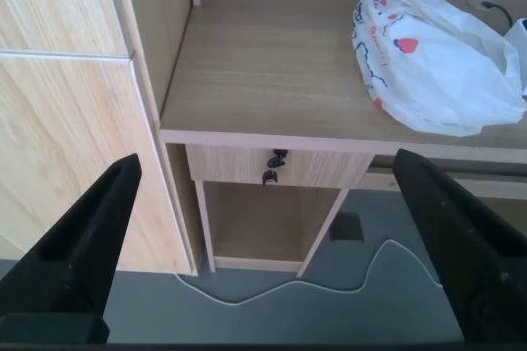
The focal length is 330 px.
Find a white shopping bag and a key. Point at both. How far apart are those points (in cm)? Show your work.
White shopping bag: pixel (436, 56), depth ≈ 40.6 cm
Key: pixel (274, 163), depth ≈ 50.6 cm
Gap in the image plane ≈ 23.1 cm
Depth gap = 50.6 − 40.6 = 10.0 cm
Total distance = √(gap in the image plane² + depth gap²) = √(23.1² + 10.0²) = 25.2 cm
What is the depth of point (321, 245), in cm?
113.2
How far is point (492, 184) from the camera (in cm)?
54.7
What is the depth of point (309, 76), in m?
0.529
